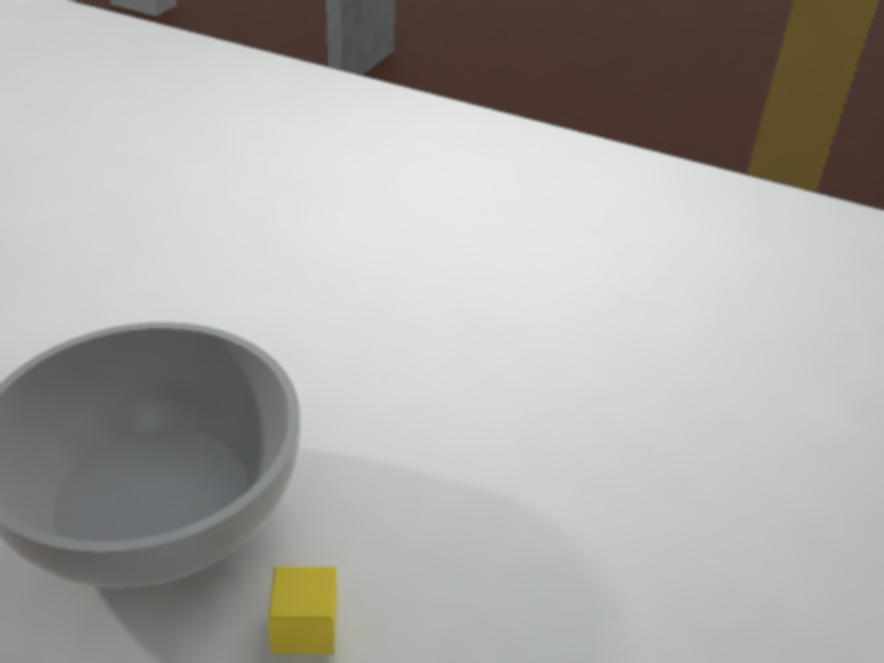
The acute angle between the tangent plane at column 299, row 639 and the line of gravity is 0 deg.
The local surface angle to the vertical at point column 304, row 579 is 90 deg.
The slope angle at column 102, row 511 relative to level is 0 deg.
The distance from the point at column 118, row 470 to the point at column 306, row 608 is 13 cm.
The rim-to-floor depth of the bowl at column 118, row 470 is 5 cm.
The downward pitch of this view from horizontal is 39 deg.
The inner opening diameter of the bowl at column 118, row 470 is 12 cm.
